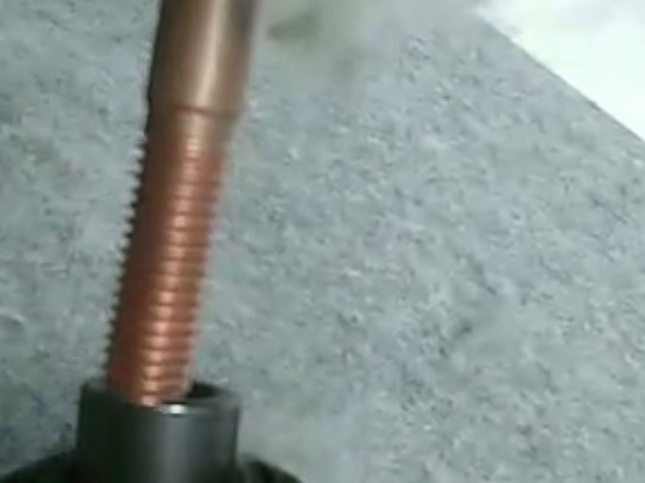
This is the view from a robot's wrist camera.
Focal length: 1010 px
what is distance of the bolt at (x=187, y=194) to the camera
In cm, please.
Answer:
10.8 cm
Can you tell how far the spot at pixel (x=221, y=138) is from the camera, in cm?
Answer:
11.0 cm
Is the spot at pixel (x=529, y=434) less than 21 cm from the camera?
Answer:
no
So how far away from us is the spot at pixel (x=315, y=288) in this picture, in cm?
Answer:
29.6 cm
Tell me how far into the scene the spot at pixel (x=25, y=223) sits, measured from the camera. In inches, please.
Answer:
10.2 in
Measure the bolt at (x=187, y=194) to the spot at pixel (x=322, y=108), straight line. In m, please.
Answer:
0.261 m
